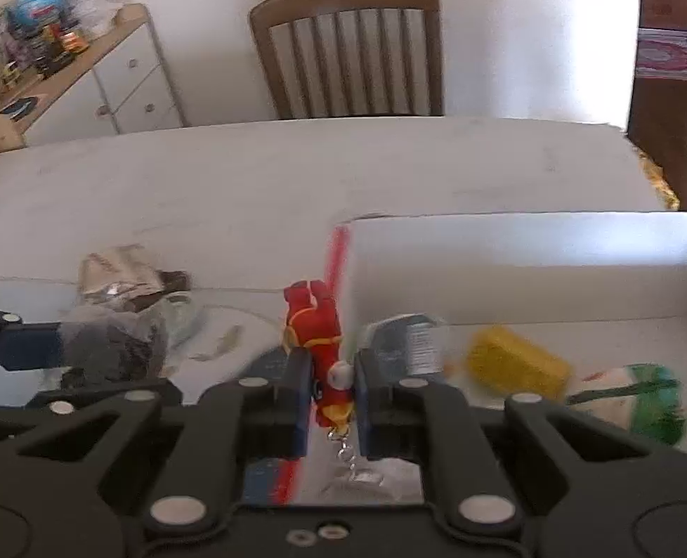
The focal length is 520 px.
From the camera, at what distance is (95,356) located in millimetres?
180

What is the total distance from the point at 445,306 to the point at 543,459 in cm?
32.2

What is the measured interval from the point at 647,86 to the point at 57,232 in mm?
2434

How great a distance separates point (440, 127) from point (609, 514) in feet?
1.98

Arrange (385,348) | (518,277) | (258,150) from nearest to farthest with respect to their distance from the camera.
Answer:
(385,348) < (518,277) < (258,150)

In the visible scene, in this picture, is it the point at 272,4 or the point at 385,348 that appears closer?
the point at 385,348

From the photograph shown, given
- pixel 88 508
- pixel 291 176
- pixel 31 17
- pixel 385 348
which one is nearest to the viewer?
pixel 88 508

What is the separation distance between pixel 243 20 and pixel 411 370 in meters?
1.19

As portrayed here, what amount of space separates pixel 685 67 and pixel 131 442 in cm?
286.2

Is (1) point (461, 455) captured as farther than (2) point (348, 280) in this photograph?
No

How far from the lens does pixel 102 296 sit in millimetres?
450

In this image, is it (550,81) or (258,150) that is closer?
(258,150)

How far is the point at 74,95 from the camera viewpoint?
964mm

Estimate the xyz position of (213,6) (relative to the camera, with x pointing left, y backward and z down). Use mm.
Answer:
(338, -1195, -700)

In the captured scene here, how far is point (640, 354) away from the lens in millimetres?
353

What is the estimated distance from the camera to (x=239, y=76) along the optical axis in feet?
4.42

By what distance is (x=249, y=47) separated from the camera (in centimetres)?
127.7

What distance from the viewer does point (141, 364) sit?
0.617 ft

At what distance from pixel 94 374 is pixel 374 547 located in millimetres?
155

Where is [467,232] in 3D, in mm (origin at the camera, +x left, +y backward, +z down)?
(-83, -343, -31)

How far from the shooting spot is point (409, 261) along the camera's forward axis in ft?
1.20

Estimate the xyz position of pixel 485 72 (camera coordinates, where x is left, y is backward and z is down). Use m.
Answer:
(-0.370, -1.239, -0.527)

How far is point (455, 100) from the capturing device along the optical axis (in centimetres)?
131.8
